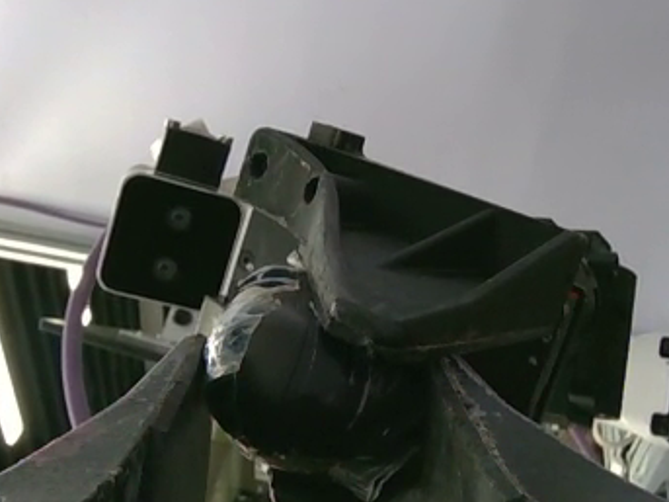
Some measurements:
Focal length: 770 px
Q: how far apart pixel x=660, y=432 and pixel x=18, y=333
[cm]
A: Around 324.3 cm.
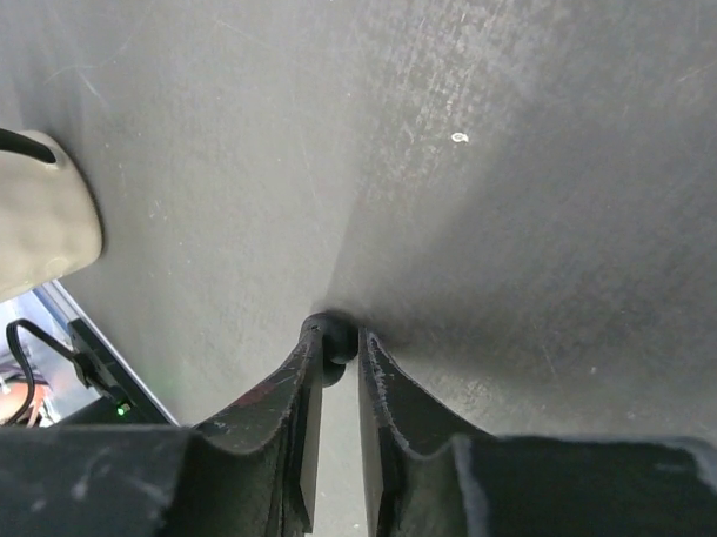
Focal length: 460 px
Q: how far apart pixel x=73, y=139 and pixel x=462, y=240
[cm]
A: Around 22.9 cm.
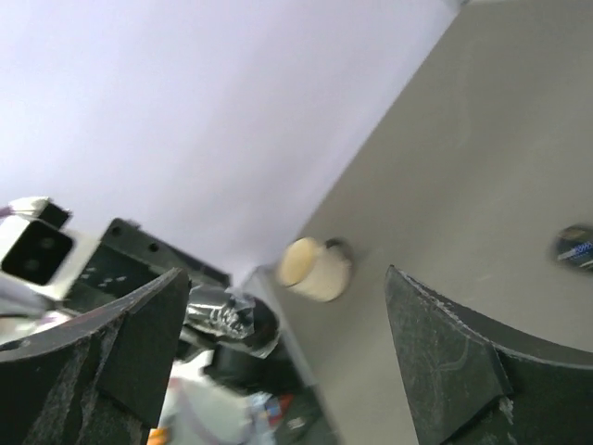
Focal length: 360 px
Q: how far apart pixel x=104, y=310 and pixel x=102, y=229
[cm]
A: Around 69.4 cm.
